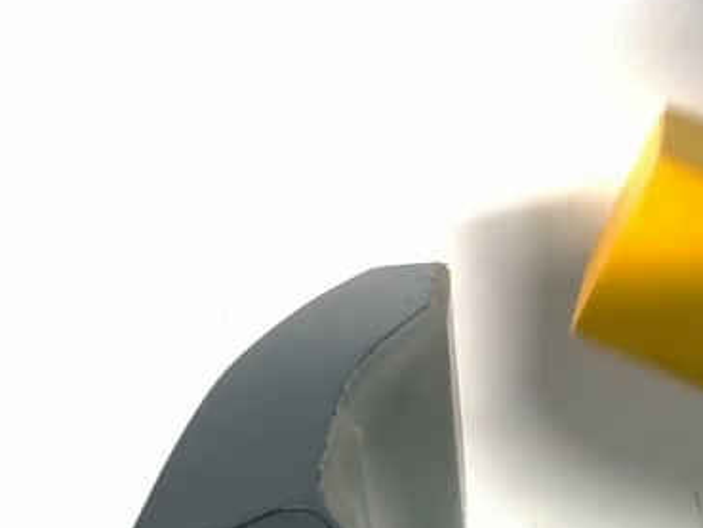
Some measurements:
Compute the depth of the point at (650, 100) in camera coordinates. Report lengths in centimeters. Looks like 16.2 cm.
